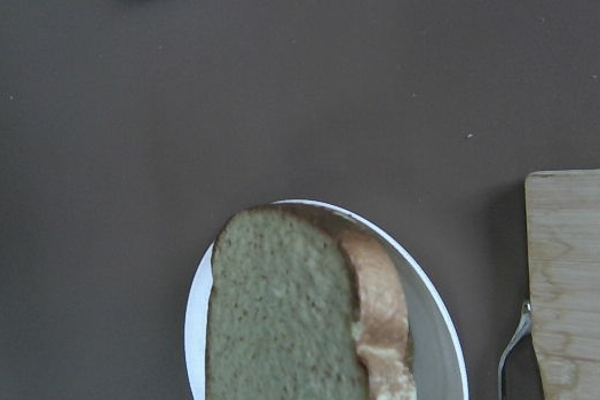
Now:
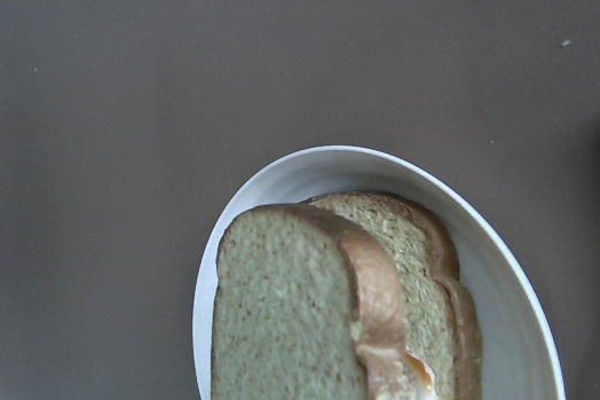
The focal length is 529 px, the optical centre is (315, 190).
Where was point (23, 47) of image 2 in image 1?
out of view
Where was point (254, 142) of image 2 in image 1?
[233, 185]
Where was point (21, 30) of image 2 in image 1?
out of view
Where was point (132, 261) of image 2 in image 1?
[118, 278]
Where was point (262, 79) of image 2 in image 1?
[239, 134]
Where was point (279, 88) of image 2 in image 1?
[254, 143]
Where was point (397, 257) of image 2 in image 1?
hidden
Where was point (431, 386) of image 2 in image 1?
hidden
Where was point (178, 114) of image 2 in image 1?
[161, 154]
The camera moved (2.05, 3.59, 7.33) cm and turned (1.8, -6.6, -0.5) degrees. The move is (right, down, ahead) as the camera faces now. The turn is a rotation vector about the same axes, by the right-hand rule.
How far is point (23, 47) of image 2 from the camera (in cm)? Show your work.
In image 1: out of view, so can't triangulate
Depth by eye ≈ 52.1 cm
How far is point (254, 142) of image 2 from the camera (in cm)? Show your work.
In image 1: (233, 185)
Lens distortion: small
Without the rotation = (233, 185) rotated by (-1.8, 6.6, 0.5) degrees = (295, 201)
Disparity in y = 201 - 142 = 59 px
Pixels from centre = 201 - 190 = 11 px
Depth = (focal length × move down - pixels from centre × move ahead) / disparity = (529 × 3.59 - 11 × 7.33) / 59 = (1899.11 - 80.63) / 59 = 1818.48 / 59 = 30.8 cm
